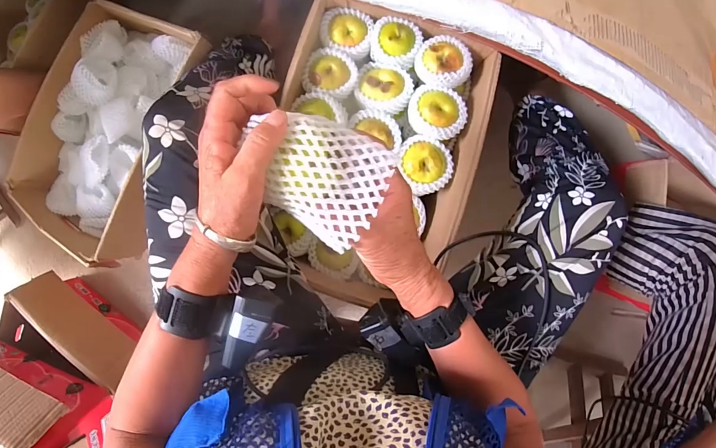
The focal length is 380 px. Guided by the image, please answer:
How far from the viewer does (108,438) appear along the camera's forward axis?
0.225 metres

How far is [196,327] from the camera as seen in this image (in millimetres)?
253

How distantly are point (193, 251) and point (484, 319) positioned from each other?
30.6 centimetres

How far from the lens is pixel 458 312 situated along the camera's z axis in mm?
303

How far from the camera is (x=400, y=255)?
286 millimetres

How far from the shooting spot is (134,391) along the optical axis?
0.784 ft

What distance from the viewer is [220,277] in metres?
0.265

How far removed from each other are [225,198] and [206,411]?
0.158 m

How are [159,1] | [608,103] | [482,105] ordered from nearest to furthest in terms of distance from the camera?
[608,103], [482,105], [159,1]

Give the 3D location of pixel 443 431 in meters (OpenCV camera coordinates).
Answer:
(0.060, 0.136, 0.220)

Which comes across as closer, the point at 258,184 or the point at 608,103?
the point at 258,184

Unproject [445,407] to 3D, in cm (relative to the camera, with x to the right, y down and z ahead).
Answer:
(6.6, 13.2, 24.7)

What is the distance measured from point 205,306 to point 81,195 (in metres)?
0.471

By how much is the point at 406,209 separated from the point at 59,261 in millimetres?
905

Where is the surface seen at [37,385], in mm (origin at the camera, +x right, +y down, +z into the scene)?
(-519, 263, 406)

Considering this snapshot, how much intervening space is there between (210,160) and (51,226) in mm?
486

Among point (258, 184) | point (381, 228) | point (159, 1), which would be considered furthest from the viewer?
point (159, 1)

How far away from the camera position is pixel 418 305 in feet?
0.994

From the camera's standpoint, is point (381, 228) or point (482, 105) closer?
point (381, 228)

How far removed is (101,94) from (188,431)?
526mm

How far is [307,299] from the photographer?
427 millimetres

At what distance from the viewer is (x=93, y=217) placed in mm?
541
